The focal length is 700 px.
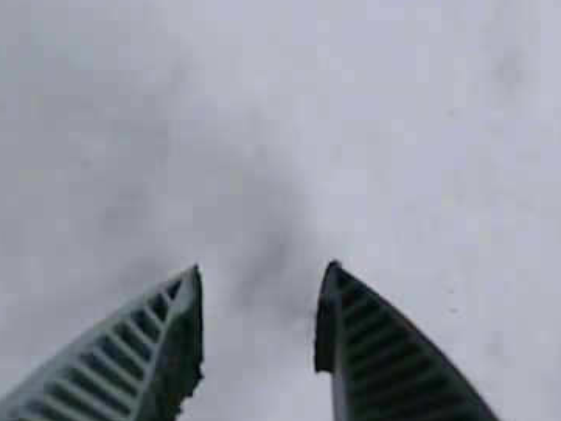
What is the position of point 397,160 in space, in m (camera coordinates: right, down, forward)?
(0.021, -0.009, 0.127)

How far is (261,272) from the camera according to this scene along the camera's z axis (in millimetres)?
131

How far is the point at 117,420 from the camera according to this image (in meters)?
0.092

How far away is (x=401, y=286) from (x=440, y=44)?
0.147 ft

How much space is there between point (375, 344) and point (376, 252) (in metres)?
0.028

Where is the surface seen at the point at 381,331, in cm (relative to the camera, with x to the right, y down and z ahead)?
(1.5, 1.8, 10.8)

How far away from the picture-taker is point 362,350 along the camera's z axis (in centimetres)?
10.5

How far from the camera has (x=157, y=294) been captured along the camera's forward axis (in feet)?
0.377

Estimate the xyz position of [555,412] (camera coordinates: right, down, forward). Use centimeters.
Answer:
(5.3, 3.9, 14.2)

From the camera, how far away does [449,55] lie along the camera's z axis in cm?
12.2

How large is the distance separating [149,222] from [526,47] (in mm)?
73

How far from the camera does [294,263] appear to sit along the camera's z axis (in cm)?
13.1

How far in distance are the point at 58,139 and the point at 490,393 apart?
0.095 metres

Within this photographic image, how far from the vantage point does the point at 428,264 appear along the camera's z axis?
13.2 centimetres

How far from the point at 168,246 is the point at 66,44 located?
1.59 inches

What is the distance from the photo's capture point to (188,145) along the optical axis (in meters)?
0.124

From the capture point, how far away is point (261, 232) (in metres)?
0.129

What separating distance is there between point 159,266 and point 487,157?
0.063m
